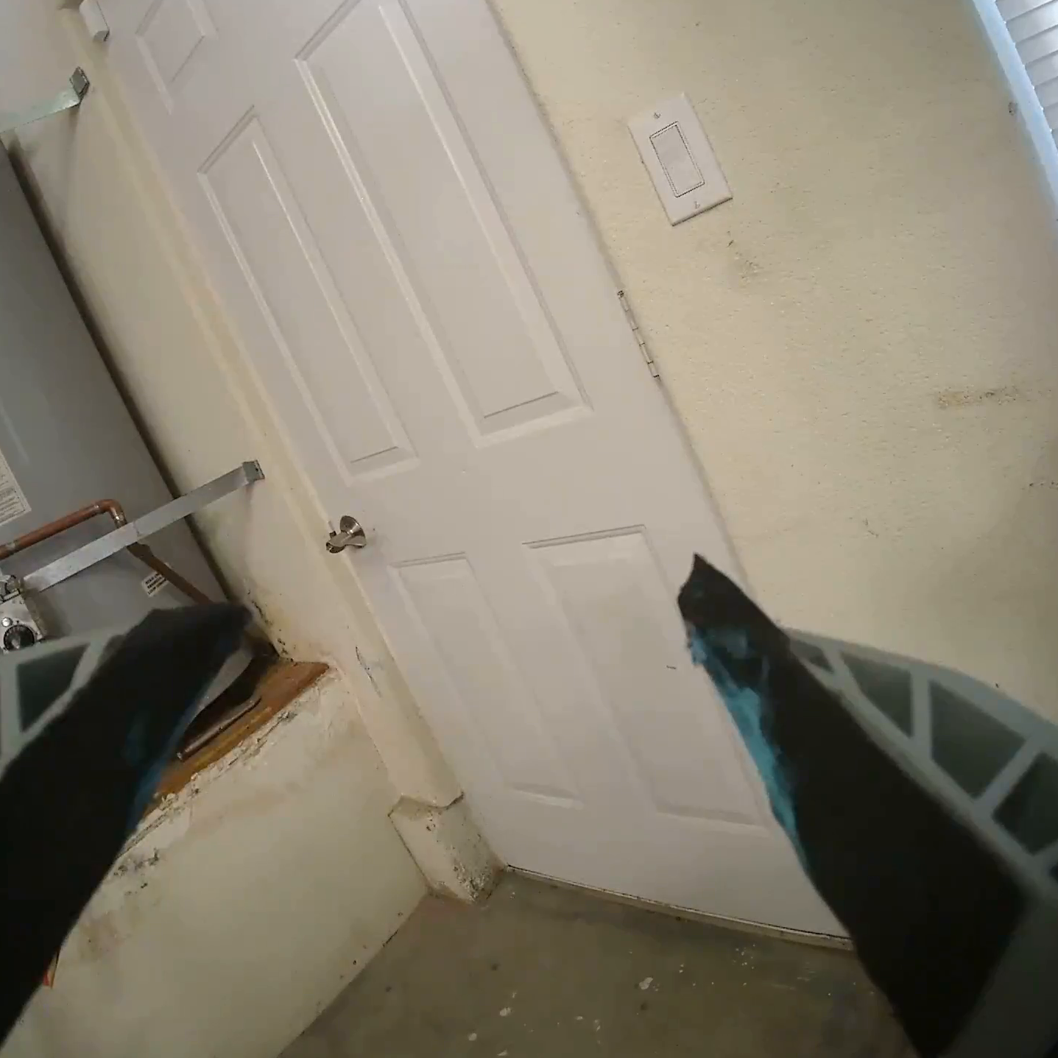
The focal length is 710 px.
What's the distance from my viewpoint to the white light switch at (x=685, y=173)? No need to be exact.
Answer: around 691 millimeters
